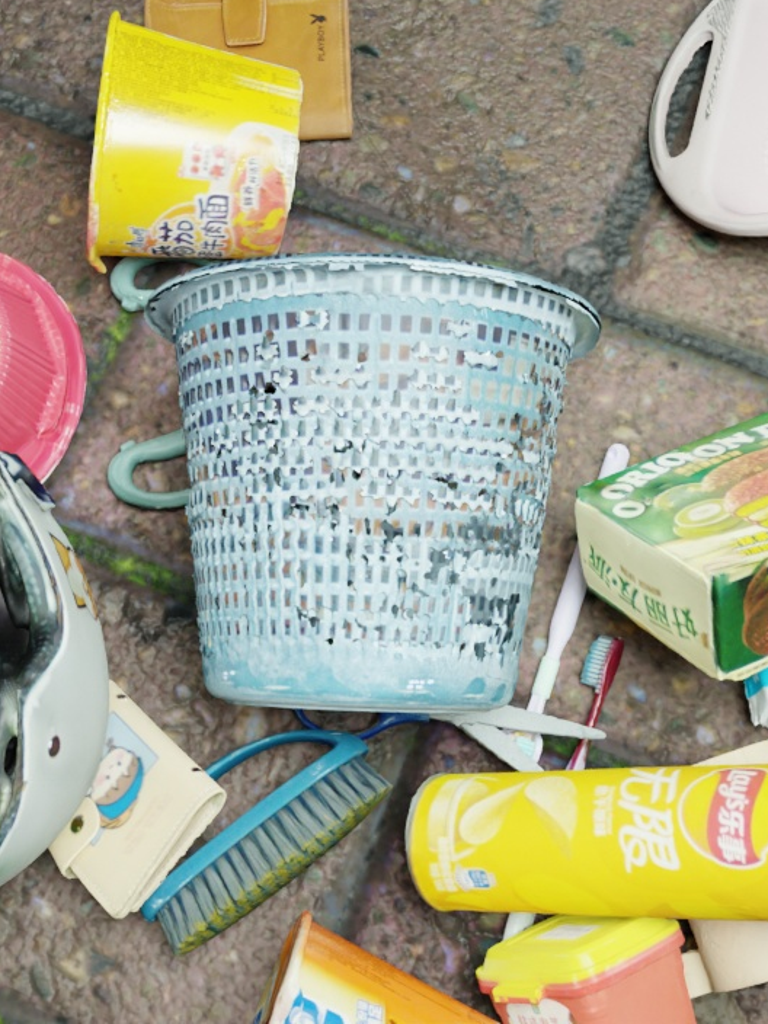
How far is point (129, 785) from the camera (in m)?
0.684
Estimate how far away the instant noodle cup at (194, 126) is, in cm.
76.6
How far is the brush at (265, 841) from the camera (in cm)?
69.3
